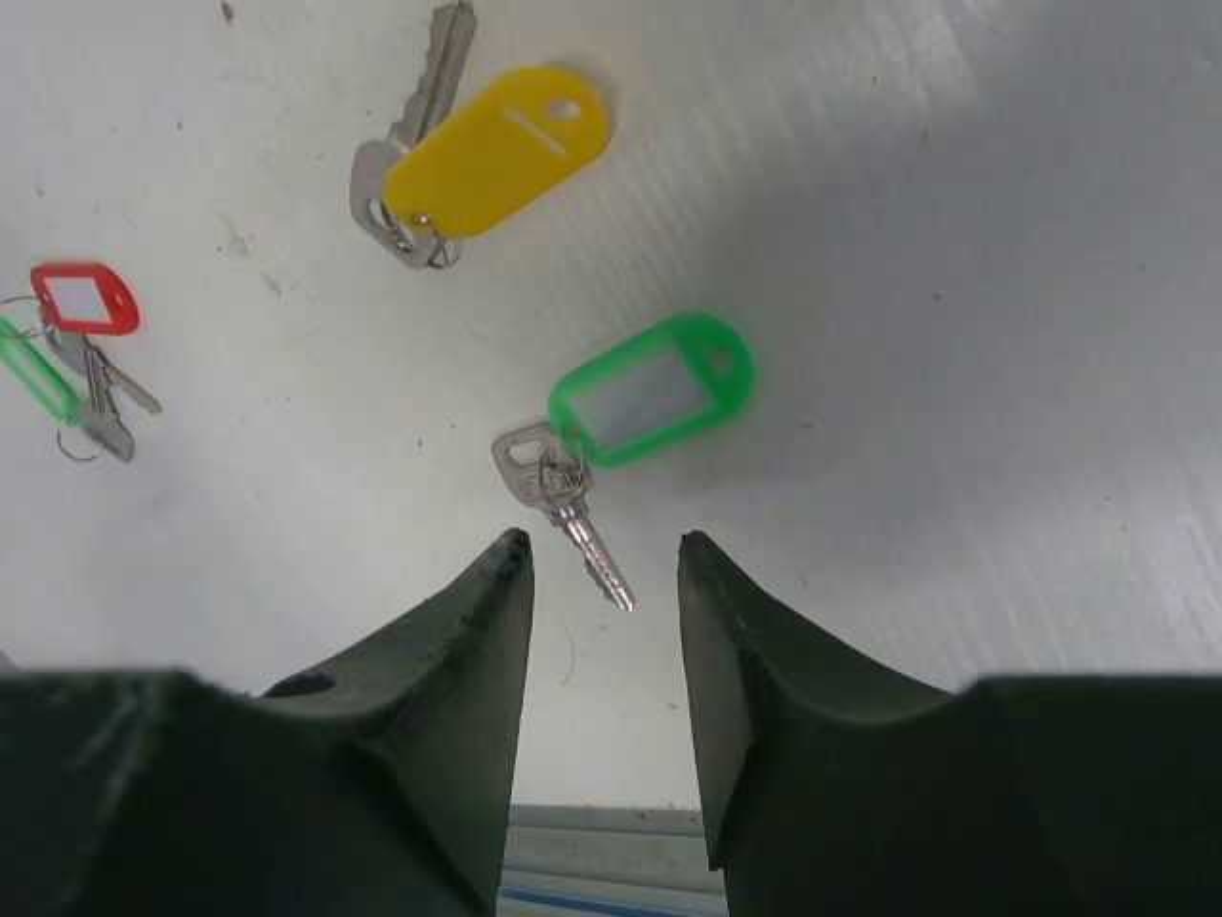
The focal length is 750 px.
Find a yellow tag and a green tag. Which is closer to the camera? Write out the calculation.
Yellow tag: at (537, 125), depth ≈ 12.2 cm
Green tag: at (676, 381), depth ≈ 14.4 cm
Compare the depths: 12.2 < 14.4
Closer: yellow tag
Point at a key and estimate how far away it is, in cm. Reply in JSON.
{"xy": [548, 482], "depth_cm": 17.7}
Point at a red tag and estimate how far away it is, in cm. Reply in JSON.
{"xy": [86, 300], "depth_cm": 23.0}
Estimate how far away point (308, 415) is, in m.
0.21
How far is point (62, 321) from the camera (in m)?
0.24
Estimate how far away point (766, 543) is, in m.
0.16
